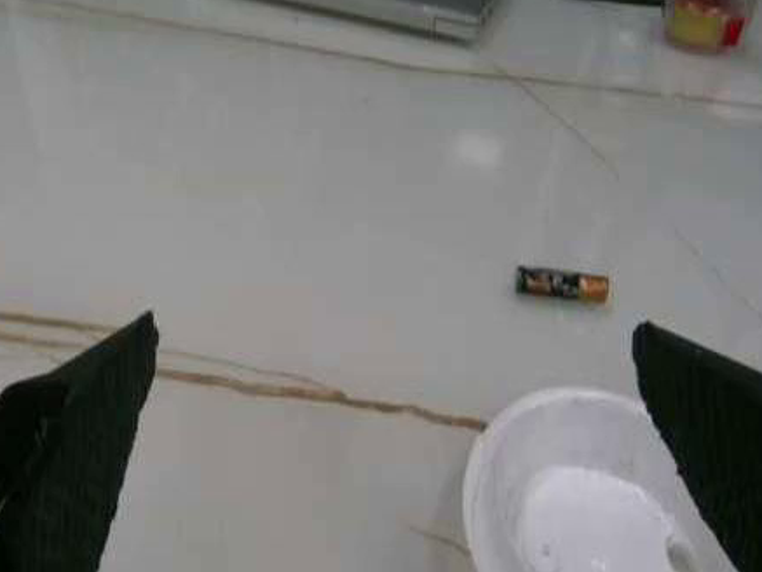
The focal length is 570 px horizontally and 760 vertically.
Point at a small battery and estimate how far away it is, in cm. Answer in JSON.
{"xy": [546, 281], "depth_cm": 26.4}
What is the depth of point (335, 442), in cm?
22.0
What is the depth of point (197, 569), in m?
0.188
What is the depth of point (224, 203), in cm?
31.9
